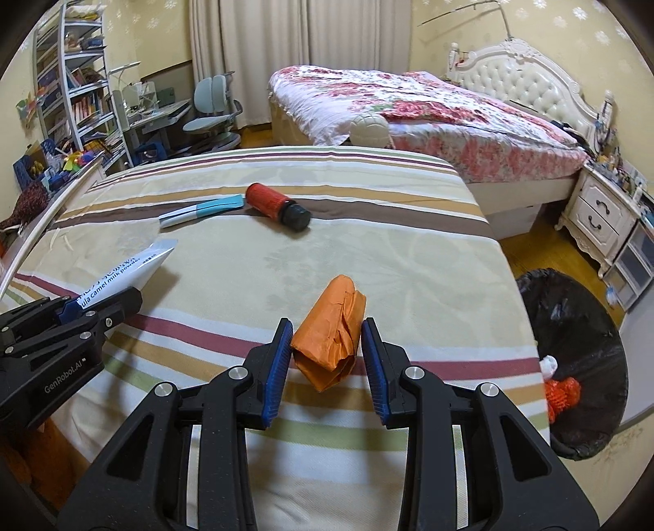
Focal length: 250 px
the sachet at 131,274 vs the crumpled orange wrapper at 331,331, which is further away

the sachet

How far does the camera sit from the floral quilt at 429,106? Measure in centimetres.

61.4cm

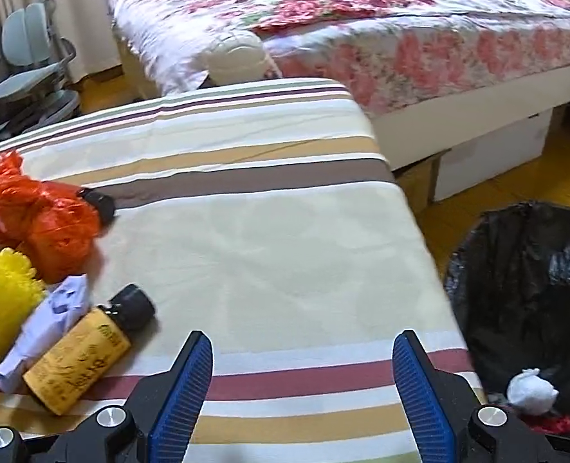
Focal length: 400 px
the point at 529,350 vs the point at 397,314, which is further away

the point at 529,350

How far does the camera sit from the white wad at 531,390? Measure in centimetres.

28.0cm

